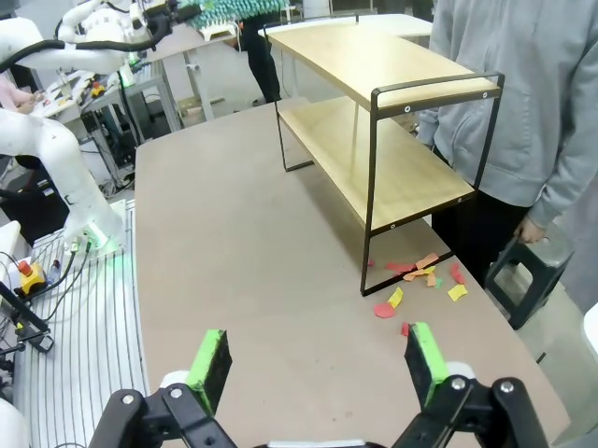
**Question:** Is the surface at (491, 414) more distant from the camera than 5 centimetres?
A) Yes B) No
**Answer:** A)

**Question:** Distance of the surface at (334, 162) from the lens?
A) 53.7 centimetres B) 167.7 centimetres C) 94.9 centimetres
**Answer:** A)

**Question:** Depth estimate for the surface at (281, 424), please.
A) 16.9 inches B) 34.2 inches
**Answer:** A)

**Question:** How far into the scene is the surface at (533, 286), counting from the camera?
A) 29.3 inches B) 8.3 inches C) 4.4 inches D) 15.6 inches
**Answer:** A)

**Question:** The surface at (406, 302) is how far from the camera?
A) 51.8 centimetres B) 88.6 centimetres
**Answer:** A)

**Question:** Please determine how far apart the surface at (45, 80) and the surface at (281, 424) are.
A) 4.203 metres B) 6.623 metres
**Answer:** A)

